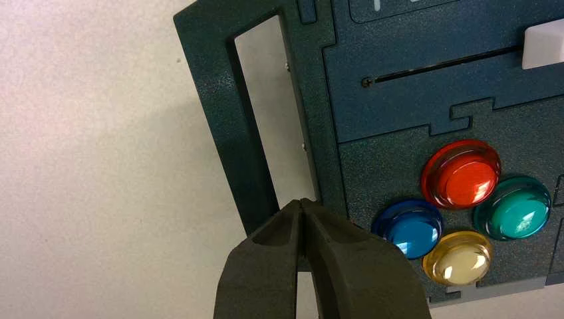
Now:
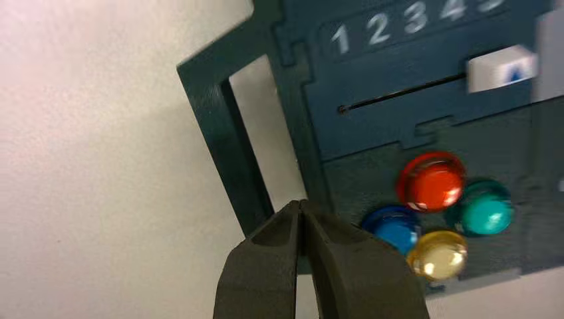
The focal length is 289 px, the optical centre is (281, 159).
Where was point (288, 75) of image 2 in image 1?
[306, 37]
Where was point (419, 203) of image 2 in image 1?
[444, 198]
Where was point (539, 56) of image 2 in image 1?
out of view
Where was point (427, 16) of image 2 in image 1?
out of view
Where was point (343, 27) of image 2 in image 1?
out of view
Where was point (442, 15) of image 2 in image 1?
out of view
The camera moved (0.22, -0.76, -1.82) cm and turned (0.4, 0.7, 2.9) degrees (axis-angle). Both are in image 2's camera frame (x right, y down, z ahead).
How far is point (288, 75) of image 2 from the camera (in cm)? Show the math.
In image 1: (306, 37)
Lens distortion: small
Without the rotation = (306, 37) rotated by (-0.4, -0.7, -2.9) degrees = (296, 38)
Disparity in y = 38 - 75 = -37 px
Pixels from centre = 38 - 159 = -121 px
Depth = (focal length * move down - pixels from centre * move ahead) / disparity = (289 * (-0.76) - (-121) * (-1.82)) / (-37) = (-219.64 - 220.22) / (-37) = -439.86 / (-37) = 11.9 cm
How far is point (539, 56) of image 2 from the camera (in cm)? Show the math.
In image 1: out of view, so can't triangulate
Estimated depth ≈ 12.0 cm
